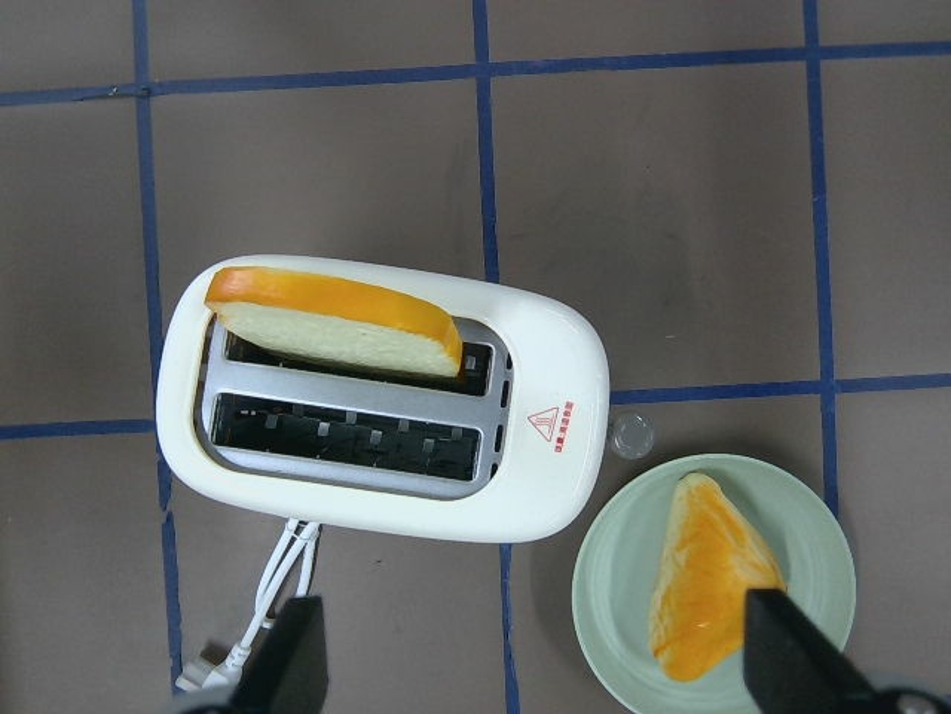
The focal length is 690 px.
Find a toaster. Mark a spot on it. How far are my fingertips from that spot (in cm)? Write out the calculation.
Where the fingertips would meet: at (529, 606), depth ≈ 16.0 cm
Toaster: at (483, 454), depth ≈ 34.0 cm
Forward = object depth − fingertip depth = 34.0 − 16.0 = 18.0 cm
Right of the fingertips ≈ -0.9 cm
Down from the fingertips ≈ -1.0 cm
Total distance = √(forward² + right² + down²) = √(18.0² + (-0.9)² + (-1.0)²) = 18.1 cm
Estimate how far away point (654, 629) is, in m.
0.480
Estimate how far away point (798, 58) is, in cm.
49.6
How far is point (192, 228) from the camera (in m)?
0.498
